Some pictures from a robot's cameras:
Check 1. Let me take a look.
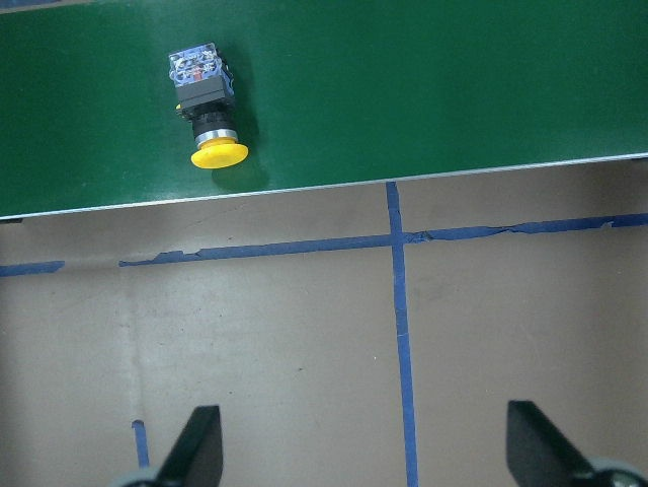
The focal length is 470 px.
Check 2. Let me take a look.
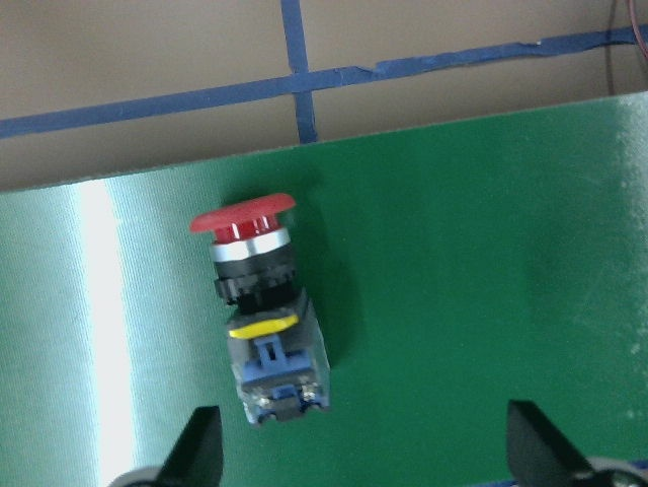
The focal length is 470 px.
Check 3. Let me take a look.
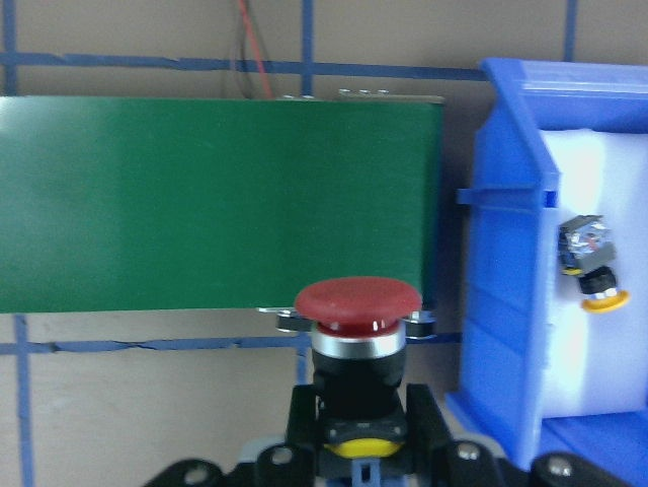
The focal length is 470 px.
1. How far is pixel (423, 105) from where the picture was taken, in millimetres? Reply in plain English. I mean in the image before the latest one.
It's about 255 mm away.
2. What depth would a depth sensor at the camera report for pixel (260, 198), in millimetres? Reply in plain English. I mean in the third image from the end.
It's 408 mm away.
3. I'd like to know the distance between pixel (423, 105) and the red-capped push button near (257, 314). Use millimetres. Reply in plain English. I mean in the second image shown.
Looks like 153 mm.
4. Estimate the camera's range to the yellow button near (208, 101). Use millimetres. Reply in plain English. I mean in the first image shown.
Depth: 311 mm.
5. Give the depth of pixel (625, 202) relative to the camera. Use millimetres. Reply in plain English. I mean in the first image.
Around 394 mm.
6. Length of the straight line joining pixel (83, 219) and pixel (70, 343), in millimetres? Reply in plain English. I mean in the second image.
~53 mm
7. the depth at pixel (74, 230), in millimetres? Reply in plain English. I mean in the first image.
It's roughly 418 mm from the lens.
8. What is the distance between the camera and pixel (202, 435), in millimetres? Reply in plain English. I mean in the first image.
Pixel (202, 435) sits about 126 mm away.
